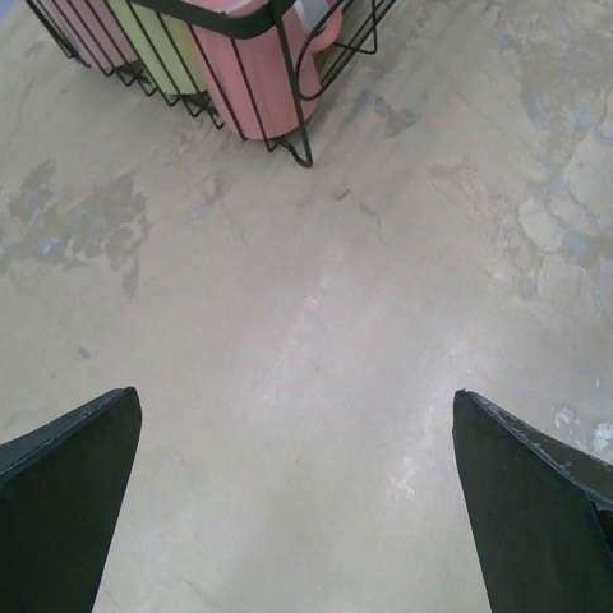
(1) Sideways adjustment for the rack near <225, 63> in centimetres? No need to be exact. Return JSON. Use signs: + is left.
Solution: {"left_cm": 5}
(2) Tell me the along-axis distance from the gripper's tips to the rack near <225, 63>. Give it in centimetres. No need to be exact. Return JSON.
Solution: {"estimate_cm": 27}
